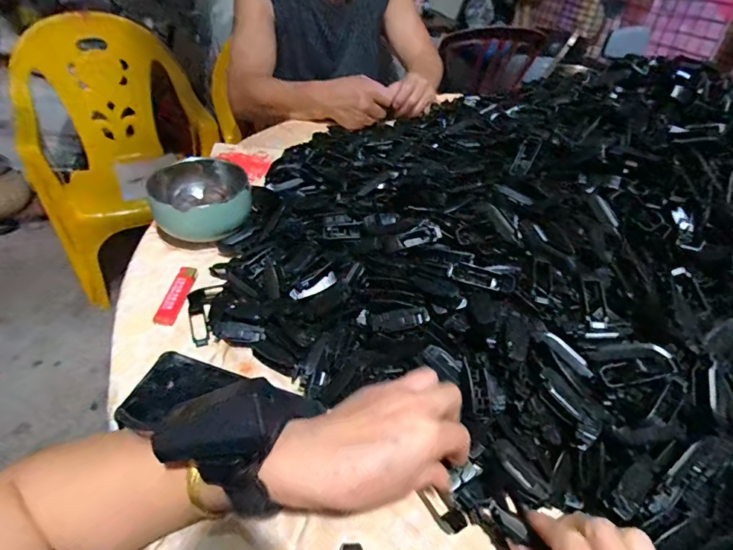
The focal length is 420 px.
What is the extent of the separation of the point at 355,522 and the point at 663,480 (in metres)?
0.220

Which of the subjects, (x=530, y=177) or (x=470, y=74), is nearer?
(x=530, y=177)

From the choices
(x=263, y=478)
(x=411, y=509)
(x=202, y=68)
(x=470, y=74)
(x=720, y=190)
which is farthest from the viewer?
(x=202, y=68)

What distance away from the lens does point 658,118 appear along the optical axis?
42.6 centimetres

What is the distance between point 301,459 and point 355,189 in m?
0.307

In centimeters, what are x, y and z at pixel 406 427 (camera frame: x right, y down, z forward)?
(2.3, 9.2, 25.2)

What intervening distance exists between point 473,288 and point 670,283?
156mm

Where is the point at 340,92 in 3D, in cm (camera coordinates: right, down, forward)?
(-5.2, -34.4, 80.3)

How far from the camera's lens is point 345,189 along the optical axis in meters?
0.473

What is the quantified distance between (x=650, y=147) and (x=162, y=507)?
0.505 metres

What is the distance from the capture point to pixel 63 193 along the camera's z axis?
119.4 centimetres

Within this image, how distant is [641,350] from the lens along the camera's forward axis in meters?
0.314

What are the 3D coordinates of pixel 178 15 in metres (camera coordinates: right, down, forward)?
(-0.994, -1.361, 2.191)

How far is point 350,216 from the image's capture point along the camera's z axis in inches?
18.28

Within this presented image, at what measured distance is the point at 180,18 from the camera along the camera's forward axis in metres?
2.192

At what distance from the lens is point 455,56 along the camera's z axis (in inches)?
57.16

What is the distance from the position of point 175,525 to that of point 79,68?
1.474 meters

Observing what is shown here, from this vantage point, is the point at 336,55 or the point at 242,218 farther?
the point at 336,55

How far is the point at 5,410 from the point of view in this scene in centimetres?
119.4

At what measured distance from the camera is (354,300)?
1.316 feet

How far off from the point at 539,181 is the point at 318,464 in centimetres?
34.5

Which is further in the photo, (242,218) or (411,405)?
(242,218)

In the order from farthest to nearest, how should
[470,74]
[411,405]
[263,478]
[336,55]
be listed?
1. [470,74]
2. [336,55]
3. [411,405]
4. [263,478]
